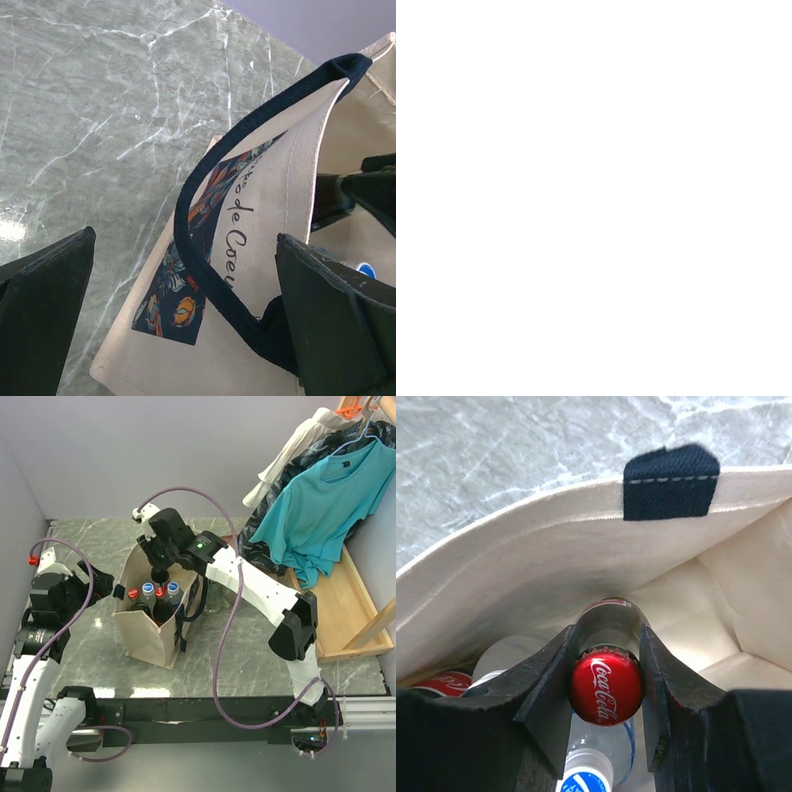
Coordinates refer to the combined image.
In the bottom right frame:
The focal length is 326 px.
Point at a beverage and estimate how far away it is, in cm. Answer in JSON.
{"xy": [605, 686], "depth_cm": 8.0}
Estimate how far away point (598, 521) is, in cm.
15.3
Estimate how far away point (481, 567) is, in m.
0.154
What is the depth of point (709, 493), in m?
0.134
